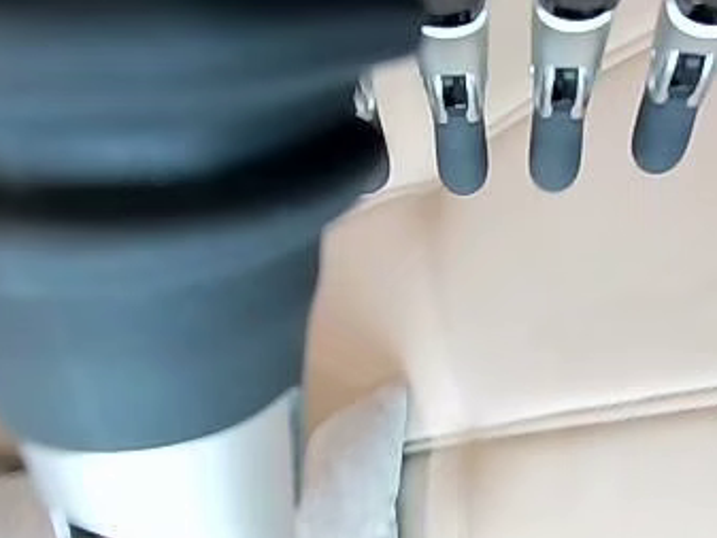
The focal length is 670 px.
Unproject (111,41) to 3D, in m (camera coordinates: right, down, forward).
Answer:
(-0.016, -0.015, 0.048)

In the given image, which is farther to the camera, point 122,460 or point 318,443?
point 318,443

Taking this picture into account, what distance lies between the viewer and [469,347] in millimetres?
457

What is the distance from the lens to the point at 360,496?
0.452 metres

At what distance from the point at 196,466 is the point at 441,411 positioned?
416mm

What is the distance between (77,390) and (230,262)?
1.9cm

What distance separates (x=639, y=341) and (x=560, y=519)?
0.119 m

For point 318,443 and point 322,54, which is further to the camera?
point 318,443

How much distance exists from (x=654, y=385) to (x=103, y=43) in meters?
0.354

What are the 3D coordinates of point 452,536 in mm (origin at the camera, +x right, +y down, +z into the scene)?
(65, 188, 456)

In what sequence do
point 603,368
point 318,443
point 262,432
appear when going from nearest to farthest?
point 262,432, point 603,368, point 318,443

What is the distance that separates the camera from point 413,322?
0.506 m

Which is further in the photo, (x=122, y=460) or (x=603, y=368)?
(x=603, y=368)

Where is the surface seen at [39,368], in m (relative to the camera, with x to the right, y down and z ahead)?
(-0.028, 0.009, 0.063)

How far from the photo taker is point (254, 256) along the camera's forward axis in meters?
0.062

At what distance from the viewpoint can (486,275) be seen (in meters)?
0.451

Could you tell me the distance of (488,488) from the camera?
433mm

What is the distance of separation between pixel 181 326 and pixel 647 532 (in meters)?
0.352

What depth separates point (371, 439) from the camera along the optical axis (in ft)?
1.558

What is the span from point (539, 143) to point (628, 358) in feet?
0.741

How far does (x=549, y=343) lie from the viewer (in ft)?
1.321

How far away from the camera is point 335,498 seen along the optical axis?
1.478 ft

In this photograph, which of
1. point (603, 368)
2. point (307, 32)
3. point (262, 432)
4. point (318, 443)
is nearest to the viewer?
point (307, 32)
